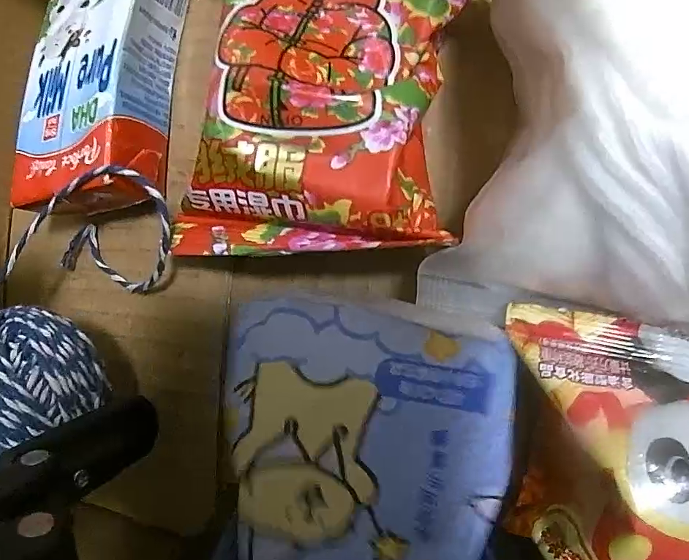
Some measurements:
<question>Could you estimate how far the point at (562, 201) is from the camera, in cm? Format: JSON</question>
<answer>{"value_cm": 8.2}</answer>
<question>Could you estimate how far the point at (548, 519) is from the camera, in cm? Format: JSON</question>
<answer>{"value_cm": 9.4}</answer>
<question>Could you estimate how far the point at (546, 325) is from the camera, in cm? Format: JSON</question>
<answer>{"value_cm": 9.6}</answer>
<question>Could you estimate how far the point at (660, 438) is from the camera, in cm? Format: JSON</question>
<answer>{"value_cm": 7.8}</answer>
<question>Could you estimate how far the point at (506, 366) is from the camera, in cm? Format: JSON</question>
<answer>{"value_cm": 8.9}</answer>
<question>Could you estimate how far the point at (276, 533) is from the camera, in cm? Format: JSON</question>
<answer>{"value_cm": 8.9}</answer>
